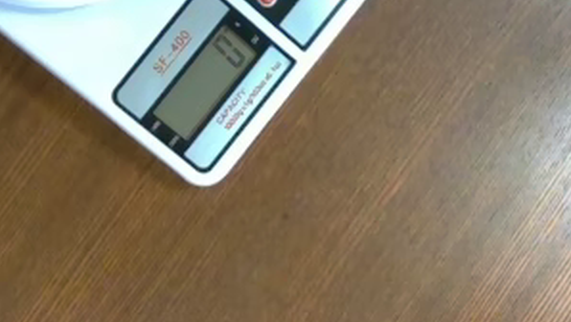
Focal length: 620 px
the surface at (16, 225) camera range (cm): 28.3
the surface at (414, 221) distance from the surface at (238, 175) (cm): 9.0
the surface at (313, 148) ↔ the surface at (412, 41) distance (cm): 7.3
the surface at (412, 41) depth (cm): 32.1
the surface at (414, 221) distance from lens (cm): 31.2
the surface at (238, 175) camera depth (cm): 30.1
